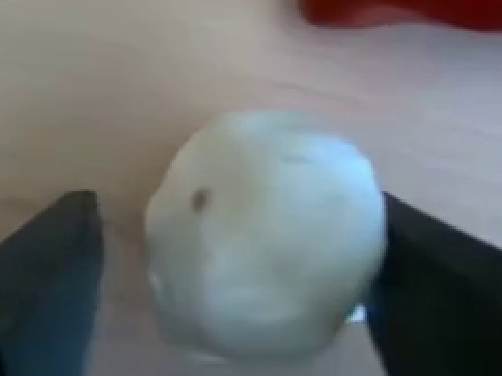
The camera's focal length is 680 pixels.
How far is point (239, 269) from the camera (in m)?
0.09
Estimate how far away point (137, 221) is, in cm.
11.0
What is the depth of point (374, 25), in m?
0.11
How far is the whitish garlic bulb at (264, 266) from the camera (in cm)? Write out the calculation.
Physical size ≈ 3.3 cm
Opposite edges: (264, 111), (264, 358)
Apparent size = 358 - 111 = 247 px
Distance = focal length × physical size / apparent size = 680 × 3.3 / 247 = 9.1 cm
